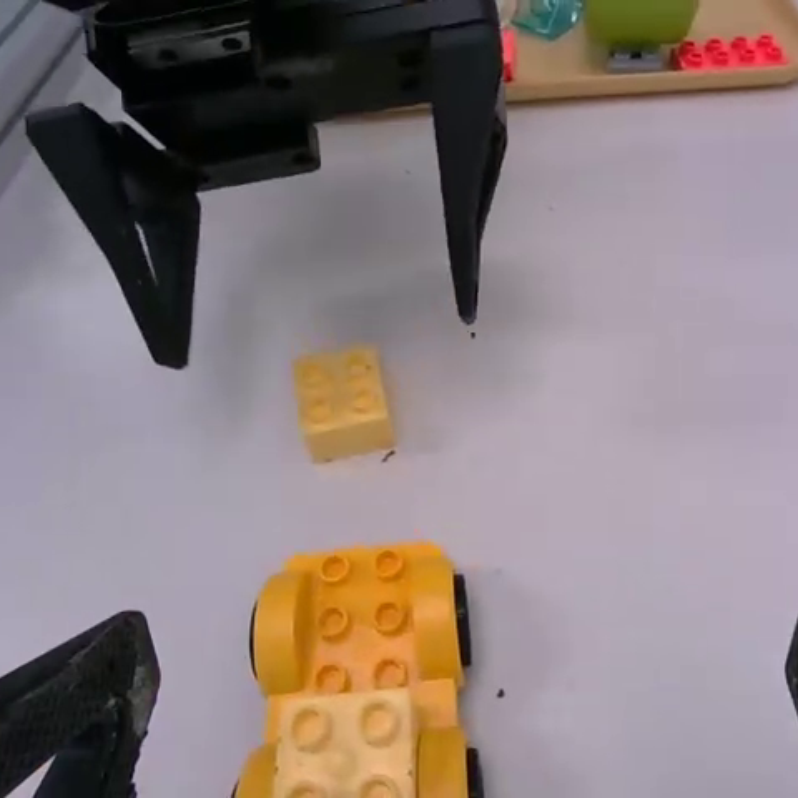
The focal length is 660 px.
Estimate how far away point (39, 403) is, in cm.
27.1
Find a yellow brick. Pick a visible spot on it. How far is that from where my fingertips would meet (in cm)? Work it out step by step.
Where the fingertips would meet: pixel (474, 645), depth ≈ 9.5 cm
Yellow brick: pixel (346, 747), depth ≈ 14.9 cm
Forward = object depth - fingertip depth = 14.9 - 9.5 = 5.4 cm
Right of the fingertips ≈ -2.9 cm
Down from the fingertips ≈ 4.4 cm
Total distance = √(forward² + right² + down²) = √(5.4² + (-2.9)² + 4.4²) = 7.5 cm
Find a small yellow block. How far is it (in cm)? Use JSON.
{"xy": [343, 411], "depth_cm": 23.3}
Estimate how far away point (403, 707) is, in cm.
15.3
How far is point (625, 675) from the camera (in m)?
0.193
